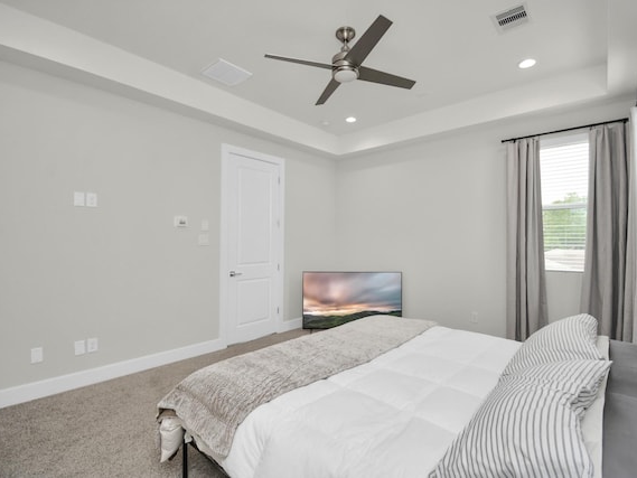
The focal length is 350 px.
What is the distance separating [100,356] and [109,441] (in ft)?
3.85

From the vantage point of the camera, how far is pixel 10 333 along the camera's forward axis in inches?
106

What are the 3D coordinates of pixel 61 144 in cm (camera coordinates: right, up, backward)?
(-216, 79, -294)

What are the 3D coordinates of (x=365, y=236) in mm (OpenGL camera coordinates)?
(715, 34, -5204)

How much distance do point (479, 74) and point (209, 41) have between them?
8.34ft

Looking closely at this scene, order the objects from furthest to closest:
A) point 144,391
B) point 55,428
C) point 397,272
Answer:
point 397,272 > point 144,391 > point 55,428

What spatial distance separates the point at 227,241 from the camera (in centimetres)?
414

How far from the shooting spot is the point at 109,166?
321 centimetres

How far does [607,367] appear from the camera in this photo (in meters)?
1.27

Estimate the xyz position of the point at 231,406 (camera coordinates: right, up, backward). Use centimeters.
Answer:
(-38, -74, -153)

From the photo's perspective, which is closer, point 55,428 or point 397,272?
point 55,428

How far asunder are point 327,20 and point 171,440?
114 inches

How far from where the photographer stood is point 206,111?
3.66 metres

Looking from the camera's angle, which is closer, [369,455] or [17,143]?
[369,455]

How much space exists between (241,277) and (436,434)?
132 inches

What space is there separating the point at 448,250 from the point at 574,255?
1.31 metres

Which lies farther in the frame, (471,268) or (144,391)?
(471,268)

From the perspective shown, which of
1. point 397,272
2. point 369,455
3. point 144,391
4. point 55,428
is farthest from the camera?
point 397,272

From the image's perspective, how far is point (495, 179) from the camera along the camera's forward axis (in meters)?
4.00

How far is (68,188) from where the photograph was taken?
2.97 metres

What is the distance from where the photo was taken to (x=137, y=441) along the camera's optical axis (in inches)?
85.7

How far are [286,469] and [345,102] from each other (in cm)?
373

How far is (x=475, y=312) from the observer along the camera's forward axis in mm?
4108
